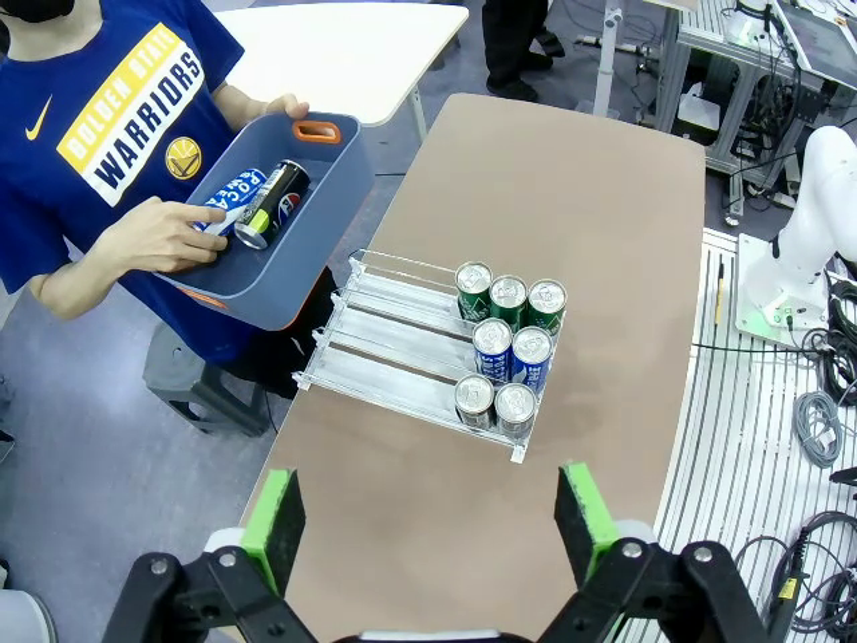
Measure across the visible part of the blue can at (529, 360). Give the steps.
Actual size ≈ 4.6 cm
Edges: (513, 360), (549, 360)
Size in the image = 549 - 513 = 36 px
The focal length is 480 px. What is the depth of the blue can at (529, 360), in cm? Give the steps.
Depth = focal length · actual size / size in the image = 480 · 4.6 / 36 = 61.3 cm
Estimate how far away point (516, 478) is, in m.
0.672
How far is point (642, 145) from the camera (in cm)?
90.9
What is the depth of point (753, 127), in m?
1.674
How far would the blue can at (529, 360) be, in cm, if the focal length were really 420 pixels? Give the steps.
Depth = focal length · actual size / size in the image = 420 · 4.6 / 36 = 53.7 cm
